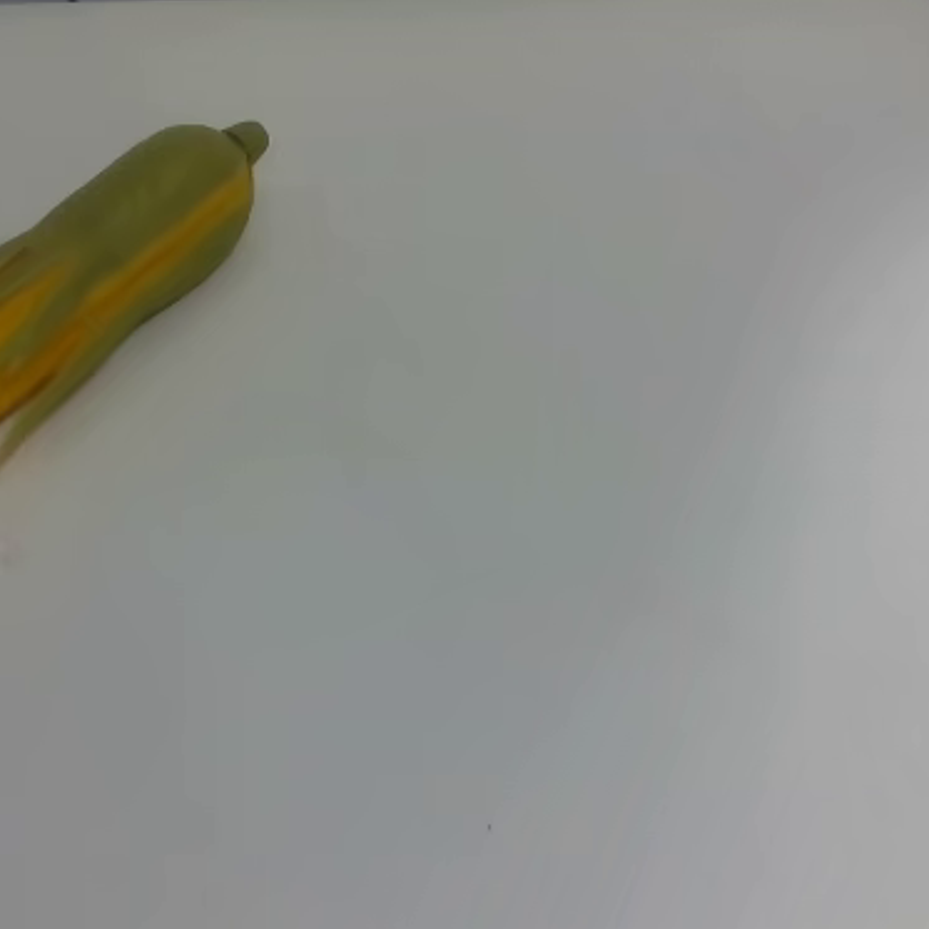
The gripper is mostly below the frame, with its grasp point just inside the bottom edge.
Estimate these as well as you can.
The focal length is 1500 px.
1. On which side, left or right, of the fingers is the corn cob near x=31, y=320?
left
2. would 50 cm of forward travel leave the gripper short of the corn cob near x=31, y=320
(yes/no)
No
